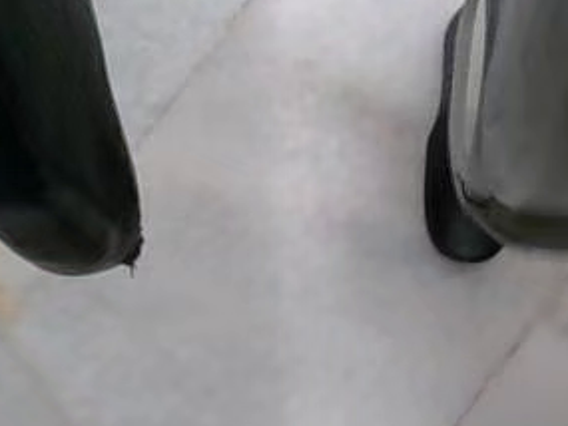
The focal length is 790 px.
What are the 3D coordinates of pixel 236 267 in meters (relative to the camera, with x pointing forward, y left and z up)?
(0.589, 0.034, -0.041)

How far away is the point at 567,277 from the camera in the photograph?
56.6cm

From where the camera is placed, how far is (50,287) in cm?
60.1

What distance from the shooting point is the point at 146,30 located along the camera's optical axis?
625 mm

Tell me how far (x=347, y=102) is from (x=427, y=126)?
0.201 feet

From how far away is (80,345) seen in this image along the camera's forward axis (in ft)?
1.942

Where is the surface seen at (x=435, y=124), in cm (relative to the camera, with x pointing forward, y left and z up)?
(58.7, -11.2, 6.5)

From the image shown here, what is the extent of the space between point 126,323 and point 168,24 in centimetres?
22.3

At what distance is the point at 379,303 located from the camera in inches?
22.66

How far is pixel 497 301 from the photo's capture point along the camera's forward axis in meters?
0.568

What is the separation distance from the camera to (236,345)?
22.86 inches

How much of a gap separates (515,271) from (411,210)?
89 mm

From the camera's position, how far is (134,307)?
0.592m

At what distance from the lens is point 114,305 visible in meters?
0.594

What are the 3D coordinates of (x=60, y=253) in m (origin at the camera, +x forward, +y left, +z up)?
(0.098, 0.026, -0.005)

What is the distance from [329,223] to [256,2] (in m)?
0.174

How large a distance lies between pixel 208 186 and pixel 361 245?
4.76 inches

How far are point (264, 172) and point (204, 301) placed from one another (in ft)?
0.343
